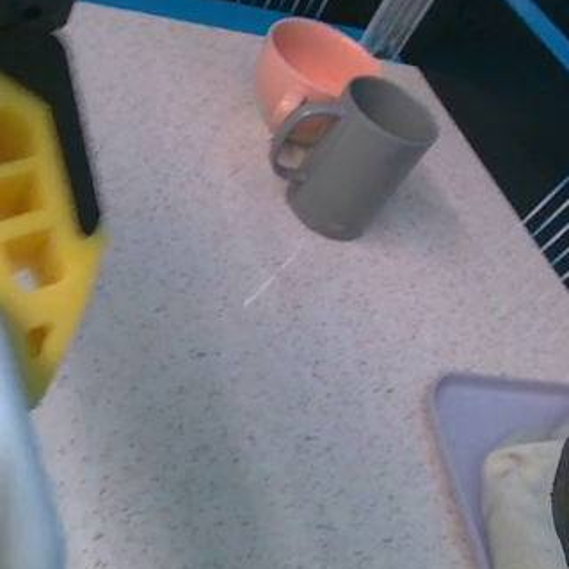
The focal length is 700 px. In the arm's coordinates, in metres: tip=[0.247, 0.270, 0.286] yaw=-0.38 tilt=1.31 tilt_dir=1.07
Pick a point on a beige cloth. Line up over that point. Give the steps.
Beige cloth: at (527, 555)
Going straight down, the gripper lands: below the image
Error right in the image ≈ 0.267 m
Error up in the image ≈ 0.112 m
Image right, in the arm's axes = (cos(yaw), sin(yaw)) = (cos(-0.38), sin(-0.38)) = (0.929, -0.371)
Image up, in the arm's axes = (-sin(yaw), cos(yaw)) = (0.371, 0.929)
Move = error right * image right + error up * image up = 0.267 * (0.929, -0.371) + 0.112 * (0.371, 0.929) = (0.290, 0.005) m
New position = tip + move = (0.247, 0.270) + (0.290, 0.005) = (0.537, 0.275) m
Distance to move = sqrt(0.290^2 + 0.005^2) = 0.290 m
Lined up before the move (within 0.02 m)? 0.290 >= 0.02, so no
